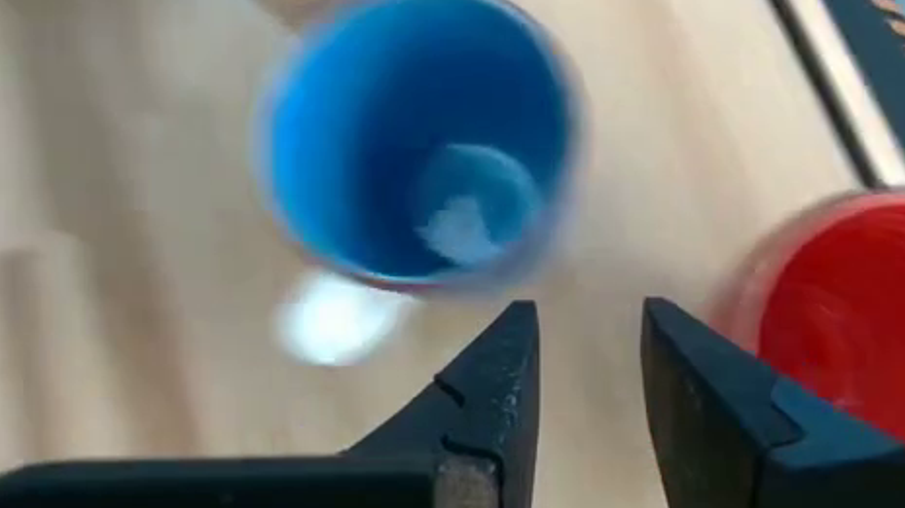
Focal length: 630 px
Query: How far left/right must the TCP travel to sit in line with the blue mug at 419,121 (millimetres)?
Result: That's 54 mm left.
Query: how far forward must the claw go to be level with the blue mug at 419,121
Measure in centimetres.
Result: 14 cm along the approach axis.
